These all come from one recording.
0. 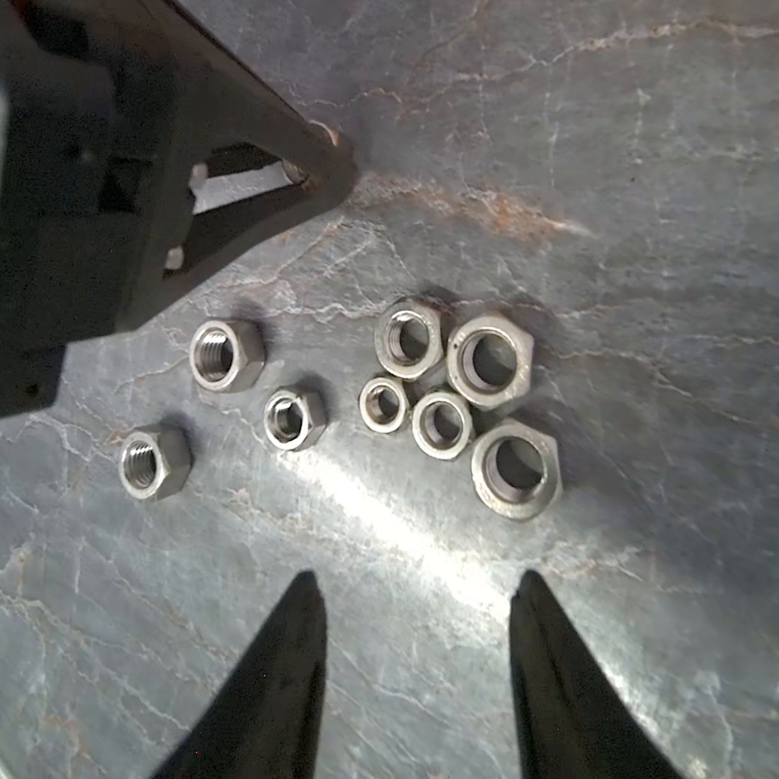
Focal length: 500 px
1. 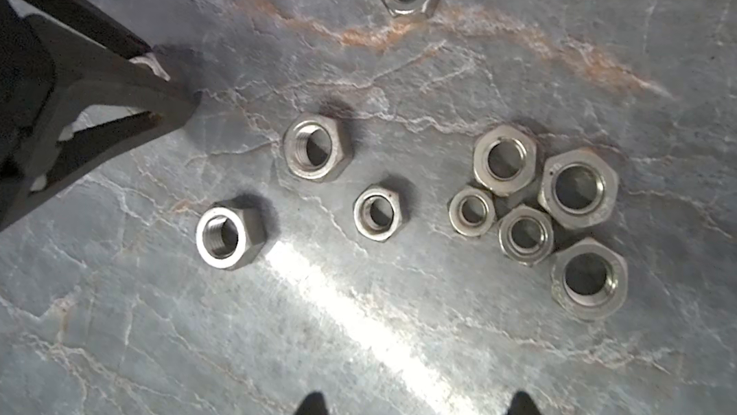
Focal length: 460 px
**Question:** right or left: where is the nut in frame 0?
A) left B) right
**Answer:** B

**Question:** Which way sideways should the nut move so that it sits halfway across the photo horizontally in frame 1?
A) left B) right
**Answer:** A

